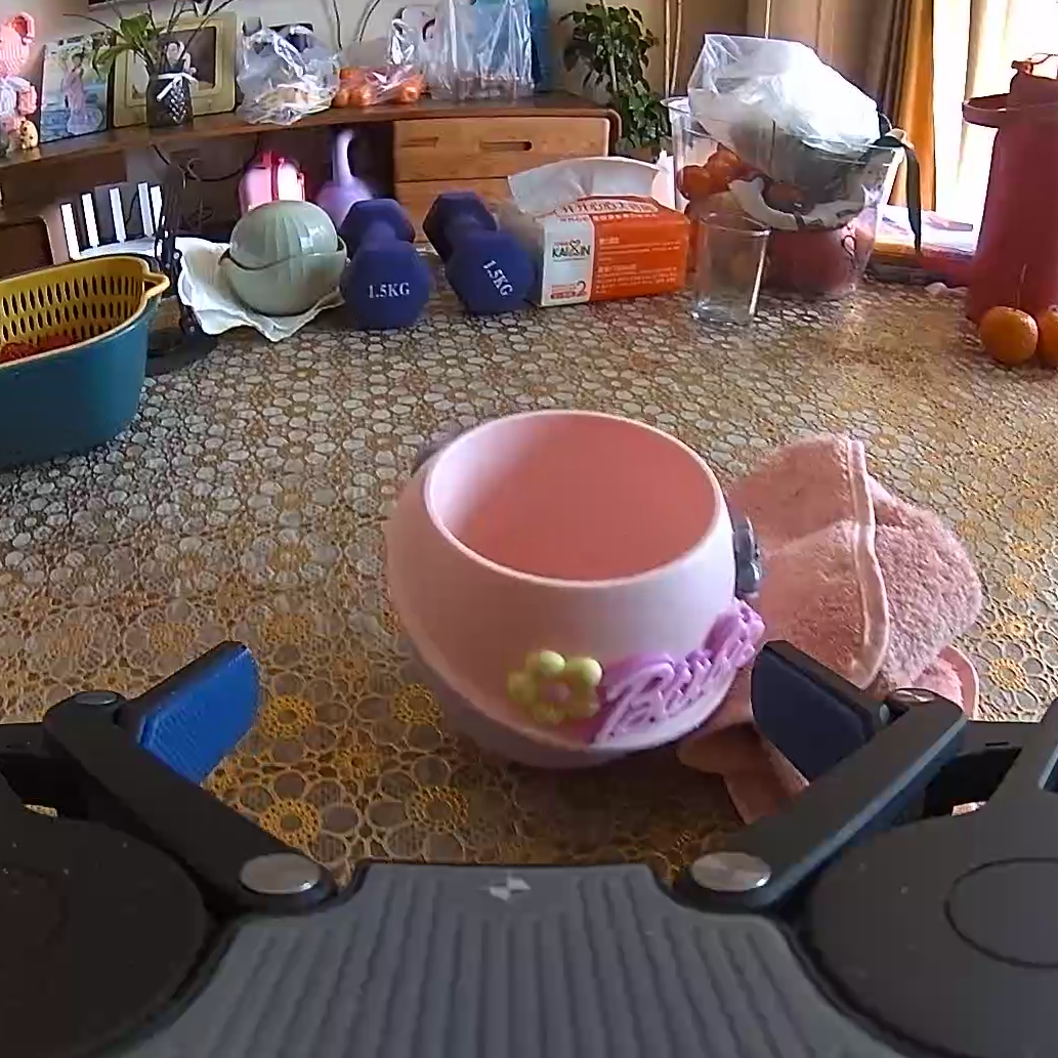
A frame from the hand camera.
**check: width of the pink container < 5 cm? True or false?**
False.

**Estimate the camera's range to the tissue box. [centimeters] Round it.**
55 cm.

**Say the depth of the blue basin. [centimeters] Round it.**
34 cm.

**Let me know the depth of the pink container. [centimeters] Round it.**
17 cm.

